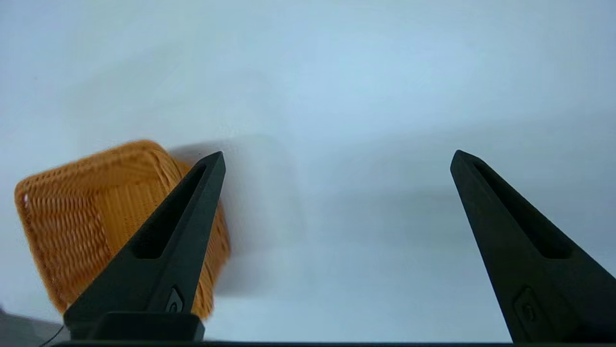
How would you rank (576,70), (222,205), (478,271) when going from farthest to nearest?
1. (222,205)
2. (478,271)
3. (576,70)

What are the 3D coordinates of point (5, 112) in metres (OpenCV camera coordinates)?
(-0.549, -0.115, 0.562)

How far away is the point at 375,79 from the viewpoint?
12.13 inches

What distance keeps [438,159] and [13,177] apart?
745 millimetres

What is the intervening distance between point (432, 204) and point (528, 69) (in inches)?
5.58

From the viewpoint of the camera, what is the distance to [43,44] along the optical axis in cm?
49.1

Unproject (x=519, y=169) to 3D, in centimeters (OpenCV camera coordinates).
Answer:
(18.8, -0.5, 27.4)

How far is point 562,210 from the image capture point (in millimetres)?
267

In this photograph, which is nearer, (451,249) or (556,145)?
(556,145)

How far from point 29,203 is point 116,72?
8.13 inches

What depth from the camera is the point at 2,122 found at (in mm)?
570

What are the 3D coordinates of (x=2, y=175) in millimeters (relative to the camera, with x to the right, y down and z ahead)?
(-593, -1, 600)

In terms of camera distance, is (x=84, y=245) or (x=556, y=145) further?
(x=84, y=245)

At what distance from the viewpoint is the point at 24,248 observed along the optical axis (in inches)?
23.82

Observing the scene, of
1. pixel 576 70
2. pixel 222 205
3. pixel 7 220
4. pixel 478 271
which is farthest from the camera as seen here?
pixel 7 220

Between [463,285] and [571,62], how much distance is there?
0.712 ft

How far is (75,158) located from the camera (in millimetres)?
509

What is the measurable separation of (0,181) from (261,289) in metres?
0.59

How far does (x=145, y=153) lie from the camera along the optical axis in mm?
345

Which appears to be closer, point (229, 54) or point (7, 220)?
point (229, 54)

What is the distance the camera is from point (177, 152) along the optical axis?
42.1 cm

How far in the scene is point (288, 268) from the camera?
1.261ft

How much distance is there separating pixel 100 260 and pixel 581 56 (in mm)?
599
